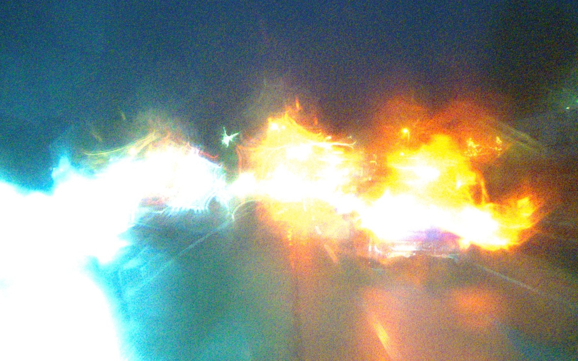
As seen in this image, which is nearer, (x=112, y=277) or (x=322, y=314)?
(x=322, y=314)

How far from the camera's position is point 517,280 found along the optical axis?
30.1ft

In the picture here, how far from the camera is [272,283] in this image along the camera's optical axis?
28.2ft

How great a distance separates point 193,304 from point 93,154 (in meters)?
64.9

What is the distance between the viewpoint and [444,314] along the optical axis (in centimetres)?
687

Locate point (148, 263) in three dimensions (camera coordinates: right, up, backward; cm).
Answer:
(-252, -142, -1062)

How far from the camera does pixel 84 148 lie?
223 feet

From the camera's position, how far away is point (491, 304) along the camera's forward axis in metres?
7.50

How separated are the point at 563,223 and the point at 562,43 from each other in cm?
1348

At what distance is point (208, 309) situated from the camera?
709cm

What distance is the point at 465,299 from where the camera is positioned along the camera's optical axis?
7.71 m

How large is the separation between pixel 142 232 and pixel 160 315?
7766 millimetres

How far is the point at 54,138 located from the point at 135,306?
55.2m

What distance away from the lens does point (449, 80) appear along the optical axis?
2725 centimetres

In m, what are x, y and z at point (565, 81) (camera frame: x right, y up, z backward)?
(5.53, 1.89, -11.70)

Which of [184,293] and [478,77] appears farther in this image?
[478,77]

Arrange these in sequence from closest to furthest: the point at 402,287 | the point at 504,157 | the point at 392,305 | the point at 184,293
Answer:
the point at 392,305, the point at 184,293, the point at 402,287, the point at 504,157

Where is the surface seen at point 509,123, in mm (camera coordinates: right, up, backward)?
(11426, 2820, -30355)

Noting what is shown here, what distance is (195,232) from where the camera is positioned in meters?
16.7

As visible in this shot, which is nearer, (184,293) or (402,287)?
(184,293)

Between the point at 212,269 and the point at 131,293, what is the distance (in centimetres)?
226

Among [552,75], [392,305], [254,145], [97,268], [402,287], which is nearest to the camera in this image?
[392,305]

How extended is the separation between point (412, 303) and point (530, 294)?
1878 millimetres
